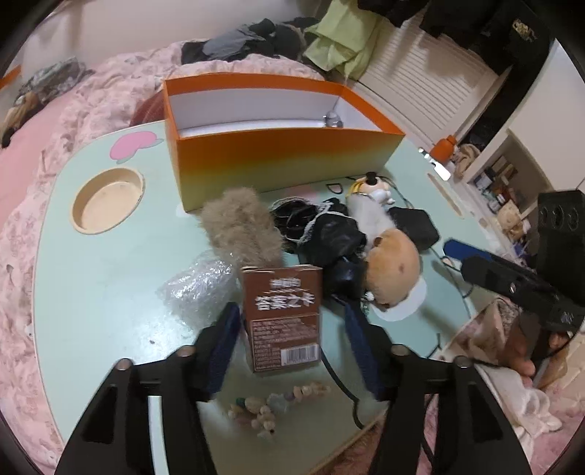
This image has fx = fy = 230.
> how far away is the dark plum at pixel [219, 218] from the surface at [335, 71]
dark plum not visible
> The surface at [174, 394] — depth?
5.1 cm
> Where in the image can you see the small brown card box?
[282, 329]
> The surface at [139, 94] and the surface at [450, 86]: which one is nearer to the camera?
the surface at [139, 94]
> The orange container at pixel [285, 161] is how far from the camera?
16.4 cm
